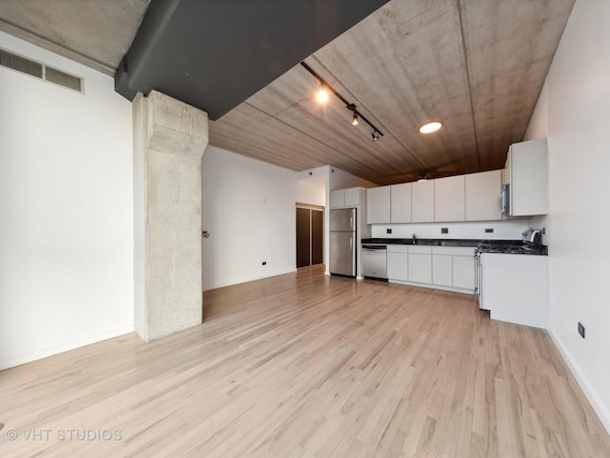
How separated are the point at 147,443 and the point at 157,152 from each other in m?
2.42

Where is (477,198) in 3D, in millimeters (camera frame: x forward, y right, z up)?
(4113, 3270, 565)

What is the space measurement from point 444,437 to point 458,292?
11.3ft

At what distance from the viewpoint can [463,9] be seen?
166 cm

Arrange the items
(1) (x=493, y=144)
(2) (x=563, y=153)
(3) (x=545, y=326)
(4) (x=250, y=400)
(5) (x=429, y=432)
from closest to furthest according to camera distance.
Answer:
(5) (x=429, y=432)
(4) (x=250, y=400)
(2) (x=563, y=153)
(3) (x=545, y=326)
(1) (x=493, y=144)

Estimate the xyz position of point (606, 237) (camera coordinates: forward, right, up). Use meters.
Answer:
(1.29, 1.82, -0.05)

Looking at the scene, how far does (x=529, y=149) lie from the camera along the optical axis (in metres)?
2.49

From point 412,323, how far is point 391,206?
303 centimetres

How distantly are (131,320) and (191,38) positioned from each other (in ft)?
9.39

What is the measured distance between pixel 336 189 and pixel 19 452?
5580mm

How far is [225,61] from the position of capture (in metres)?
1.89

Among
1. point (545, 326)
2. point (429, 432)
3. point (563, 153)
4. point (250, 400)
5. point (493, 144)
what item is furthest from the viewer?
point (493, 144)

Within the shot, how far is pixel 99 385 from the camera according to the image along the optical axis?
5.70 feet

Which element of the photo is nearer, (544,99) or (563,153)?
(563,153)

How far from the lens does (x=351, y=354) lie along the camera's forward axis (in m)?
2.05

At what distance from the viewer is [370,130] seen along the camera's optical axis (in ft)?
12.1

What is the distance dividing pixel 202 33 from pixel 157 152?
1320mm

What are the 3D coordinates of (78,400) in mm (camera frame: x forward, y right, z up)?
(1587, -1537, -1171)

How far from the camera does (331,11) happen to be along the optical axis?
4.71ft

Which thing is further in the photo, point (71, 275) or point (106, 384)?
point (71, 275)

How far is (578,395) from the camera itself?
1.46m

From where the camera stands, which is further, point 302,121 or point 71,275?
point 302,121

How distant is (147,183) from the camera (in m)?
2.38
